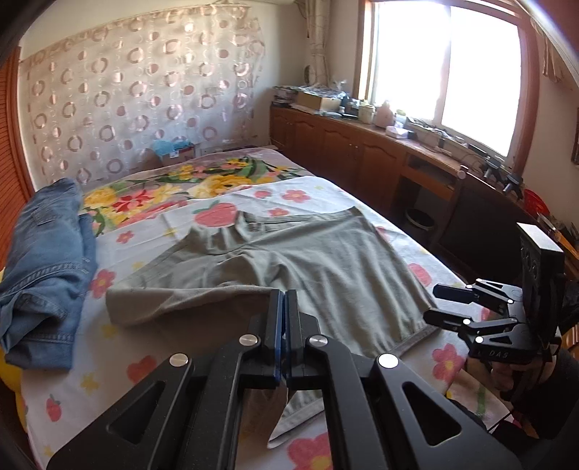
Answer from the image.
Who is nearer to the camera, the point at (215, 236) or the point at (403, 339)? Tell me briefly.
The point at (403, 339) is closer.
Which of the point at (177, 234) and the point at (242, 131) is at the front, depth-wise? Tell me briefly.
The point at (177, 234), by the look of it.
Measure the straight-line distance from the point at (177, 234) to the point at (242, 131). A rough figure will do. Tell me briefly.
My estimate is 77 inches.
